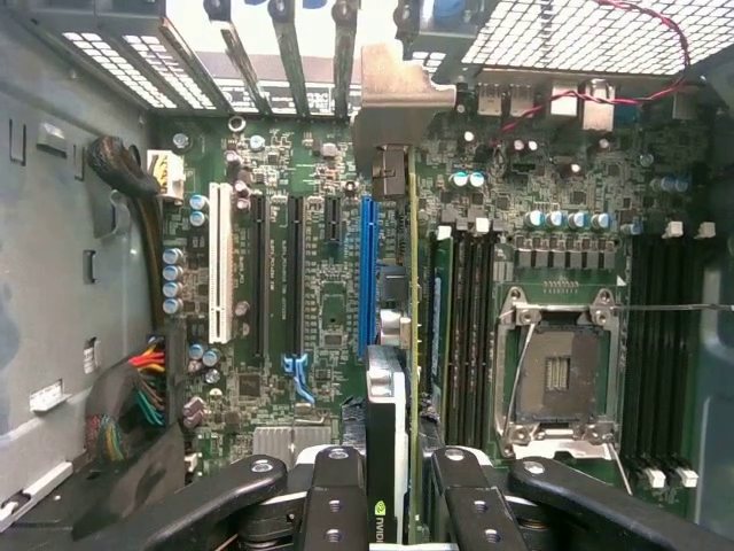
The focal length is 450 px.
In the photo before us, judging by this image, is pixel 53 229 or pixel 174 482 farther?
pixel 174 482

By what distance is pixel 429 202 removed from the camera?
26.0 cm

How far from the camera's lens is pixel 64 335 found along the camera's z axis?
17.6cm

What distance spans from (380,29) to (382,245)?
126 millimetres

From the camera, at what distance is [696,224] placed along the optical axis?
10.32 inches

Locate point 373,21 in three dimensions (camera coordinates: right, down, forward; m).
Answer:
(0.002, -0.086, 0.149)

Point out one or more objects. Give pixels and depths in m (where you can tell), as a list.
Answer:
- processor socket (562, 372): 0.272 m
- gpu (392, 379)
- green motherboard (321, 309): 0.260 m

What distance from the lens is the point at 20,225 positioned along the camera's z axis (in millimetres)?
150

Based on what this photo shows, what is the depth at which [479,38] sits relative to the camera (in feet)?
0.633

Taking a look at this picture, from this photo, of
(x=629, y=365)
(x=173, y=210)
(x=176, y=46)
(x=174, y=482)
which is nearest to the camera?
(x=176, y=46)

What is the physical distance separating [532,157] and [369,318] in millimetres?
133

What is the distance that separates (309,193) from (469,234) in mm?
93

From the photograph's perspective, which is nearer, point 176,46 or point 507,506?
point 507,506

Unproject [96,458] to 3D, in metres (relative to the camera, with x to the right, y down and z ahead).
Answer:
(-0.112, 0.074, 0.186)

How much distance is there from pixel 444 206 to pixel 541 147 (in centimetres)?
6.7

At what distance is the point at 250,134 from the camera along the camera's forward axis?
25.2 centimetres

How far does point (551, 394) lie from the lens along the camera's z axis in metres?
0.270

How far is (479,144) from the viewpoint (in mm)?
258
